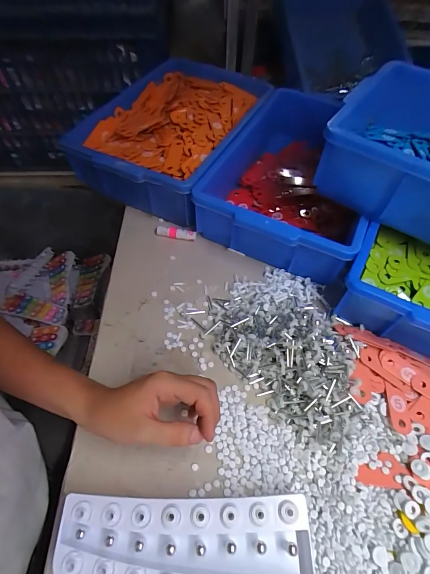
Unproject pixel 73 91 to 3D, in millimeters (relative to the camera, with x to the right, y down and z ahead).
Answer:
(-394, -543, 878)

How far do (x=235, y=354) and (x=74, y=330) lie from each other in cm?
76.1

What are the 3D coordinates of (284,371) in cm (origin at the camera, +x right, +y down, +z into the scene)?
(8.5, 10.4, 38.7)

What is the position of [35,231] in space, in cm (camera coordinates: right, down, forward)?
(-63.2, -19.5, 110.8)

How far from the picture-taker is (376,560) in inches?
11.84

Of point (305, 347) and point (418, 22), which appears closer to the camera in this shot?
point (305, 347)

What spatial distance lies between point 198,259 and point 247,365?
0.20 metres

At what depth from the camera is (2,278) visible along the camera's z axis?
1.16 m

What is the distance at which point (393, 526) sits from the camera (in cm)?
31.7

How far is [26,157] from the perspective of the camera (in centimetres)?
104.5

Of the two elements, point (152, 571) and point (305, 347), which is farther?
point (305, 347)

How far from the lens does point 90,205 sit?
3.355 ft

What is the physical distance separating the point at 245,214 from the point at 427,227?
22.5 cm

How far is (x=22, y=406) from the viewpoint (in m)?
0.40

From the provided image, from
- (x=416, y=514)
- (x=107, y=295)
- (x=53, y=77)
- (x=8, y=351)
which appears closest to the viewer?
(x=416, y=514)

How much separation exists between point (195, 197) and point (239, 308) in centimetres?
17.2

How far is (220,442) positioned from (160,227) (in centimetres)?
34.0

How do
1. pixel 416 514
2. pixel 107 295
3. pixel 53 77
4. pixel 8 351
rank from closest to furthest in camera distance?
pixel 416 514 → pixel 8 351 → pixel 107 295 → pixel 53 77

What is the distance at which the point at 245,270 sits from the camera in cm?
50.4

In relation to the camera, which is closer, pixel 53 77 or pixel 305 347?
pixel 305 347

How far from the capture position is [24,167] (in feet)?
3.53

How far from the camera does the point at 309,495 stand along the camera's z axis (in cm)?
33.4

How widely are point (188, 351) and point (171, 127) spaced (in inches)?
16.94
